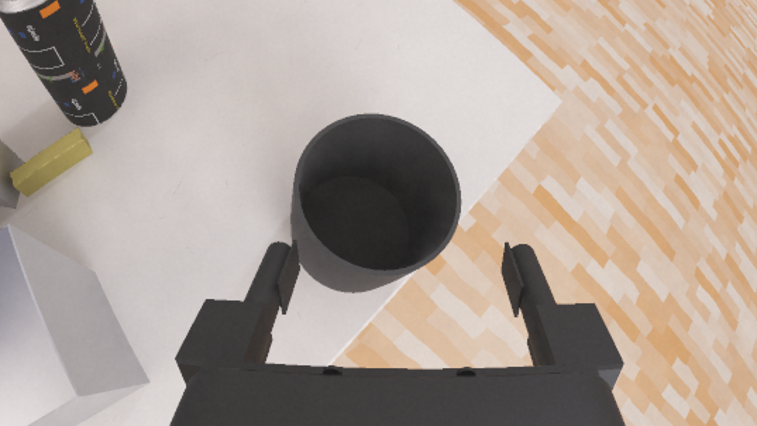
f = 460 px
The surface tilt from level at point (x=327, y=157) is 88 degrees.
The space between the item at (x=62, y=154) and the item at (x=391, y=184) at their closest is 5.9 in.
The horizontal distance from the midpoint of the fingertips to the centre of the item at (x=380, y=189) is 1.6 in.
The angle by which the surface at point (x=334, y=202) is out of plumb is 90 degrees.
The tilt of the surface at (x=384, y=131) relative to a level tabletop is 89 degrees.
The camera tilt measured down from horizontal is 68 degrees.
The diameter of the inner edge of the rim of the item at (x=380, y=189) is 3.2 in.
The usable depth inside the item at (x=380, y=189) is 3.0 in.
